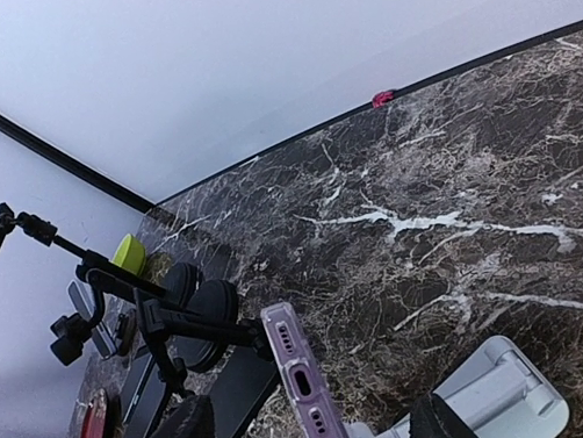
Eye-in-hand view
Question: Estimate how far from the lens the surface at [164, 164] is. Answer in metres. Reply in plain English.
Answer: The depth of the surface at [164, 164] is 0.77 metres.

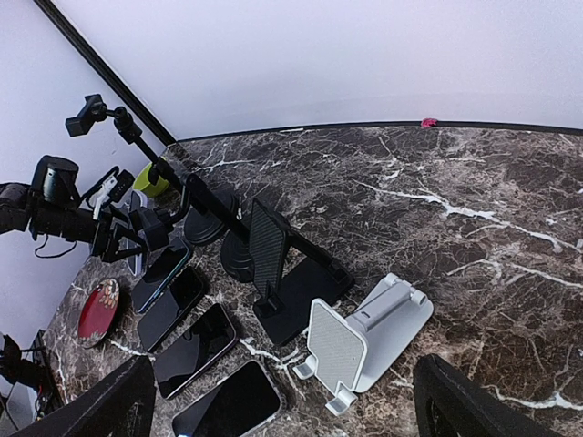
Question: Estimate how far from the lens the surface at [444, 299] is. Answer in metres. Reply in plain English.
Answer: The depth of the surface at [444, 299] is 0.27 metres.

